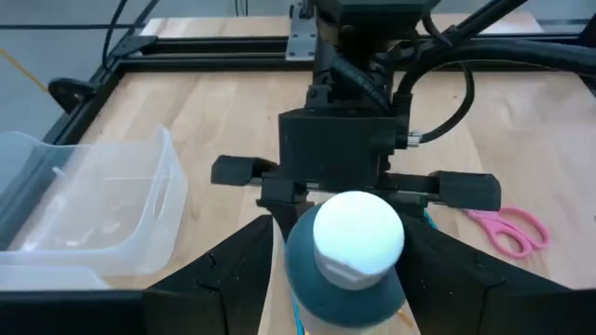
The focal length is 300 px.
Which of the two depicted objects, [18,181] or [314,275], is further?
[18,181]

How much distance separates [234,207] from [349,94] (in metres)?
0.224

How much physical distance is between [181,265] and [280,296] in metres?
0.109

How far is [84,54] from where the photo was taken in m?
2.185

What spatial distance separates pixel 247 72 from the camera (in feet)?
1.626

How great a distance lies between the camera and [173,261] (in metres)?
0.312

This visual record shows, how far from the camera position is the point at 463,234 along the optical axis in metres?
0.311

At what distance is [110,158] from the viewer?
1.309ft

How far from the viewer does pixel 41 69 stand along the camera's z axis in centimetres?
210.0

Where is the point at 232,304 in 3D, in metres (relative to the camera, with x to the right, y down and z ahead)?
(-0.015, 0.029, 0.064)

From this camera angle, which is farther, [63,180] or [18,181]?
[63,180]

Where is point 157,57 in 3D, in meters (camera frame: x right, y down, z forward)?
(-0.241, -0.192, 0.507)

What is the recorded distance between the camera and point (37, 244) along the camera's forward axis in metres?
0.329

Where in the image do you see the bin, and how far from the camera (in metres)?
(88, 201), 0.361 metres

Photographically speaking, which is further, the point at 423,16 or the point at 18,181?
the point at 18,181

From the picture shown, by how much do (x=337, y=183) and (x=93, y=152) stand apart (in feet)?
1.307

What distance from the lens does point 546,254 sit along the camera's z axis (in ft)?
0.964

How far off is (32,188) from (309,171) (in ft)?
1.251
